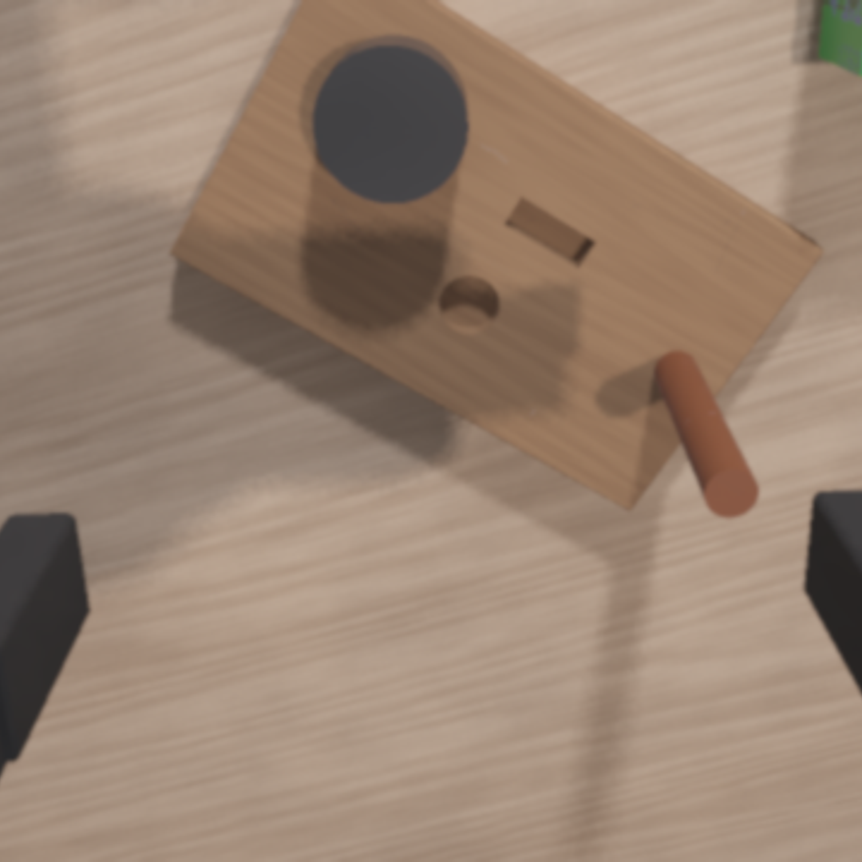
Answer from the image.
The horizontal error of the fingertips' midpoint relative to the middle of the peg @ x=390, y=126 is 3.4 centimetres.
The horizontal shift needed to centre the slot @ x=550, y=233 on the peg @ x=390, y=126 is 3.8 centimetres.
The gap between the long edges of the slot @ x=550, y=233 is 0.6 centimetres.
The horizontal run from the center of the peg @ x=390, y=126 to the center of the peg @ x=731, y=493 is 7.7 centimetres.
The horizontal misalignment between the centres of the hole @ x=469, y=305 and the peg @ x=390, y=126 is 4.1 centimetres.
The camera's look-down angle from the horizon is 66°.
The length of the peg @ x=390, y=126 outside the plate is 1.6 centimetres.
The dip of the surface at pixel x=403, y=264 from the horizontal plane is 0°.
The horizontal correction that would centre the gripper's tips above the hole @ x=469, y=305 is 0.7 centimetres.
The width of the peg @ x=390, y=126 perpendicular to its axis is 2.8 centimetres.
